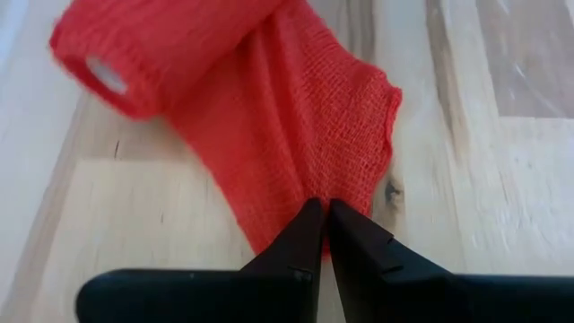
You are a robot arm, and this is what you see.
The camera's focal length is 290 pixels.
Q1. i need the depth for pixel x=140, y=170
A1. Approximately 10.1 cm.

Q2. What's the depth of pixel x=464, y=187 in this frame?
A2. 10.6 cm, roughly.

Q3. Given 20 cm, is pixel x=64, y=92 nearer the camera than that?
A3. Yes.

Q4. depth of pixel x=423, y=129
A4. I'd say 11.1 cm.

Q5. I'm wondering how far pixel x=423, y=129 is from pixel x=64, y=92.
A5. They're about 13.7 cm apart.

Q6. Can you measure pixel x=152, y=258 to pixel x=464, y=187?
A6. That's roughly 11.2 cm.

